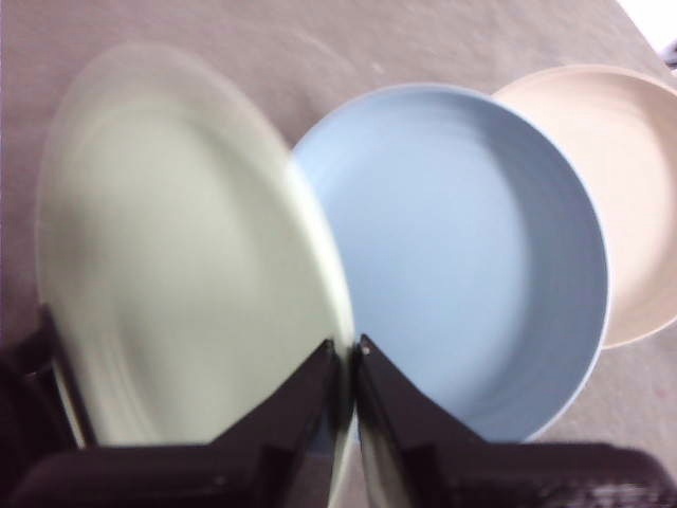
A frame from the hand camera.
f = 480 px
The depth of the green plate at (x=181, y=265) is 166mm.
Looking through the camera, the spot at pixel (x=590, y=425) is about 398mm away.
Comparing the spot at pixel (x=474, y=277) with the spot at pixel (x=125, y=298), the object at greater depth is the spot at pixel (x=474, y=277).
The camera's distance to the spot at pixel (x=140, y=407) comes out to 189mm.
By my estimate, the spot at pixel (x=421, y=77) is 507mm from the camera.
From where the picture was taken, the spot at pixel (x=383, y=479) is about 86mm away.
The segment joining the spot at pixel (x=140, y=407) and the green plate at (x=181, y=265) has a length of 66mm.
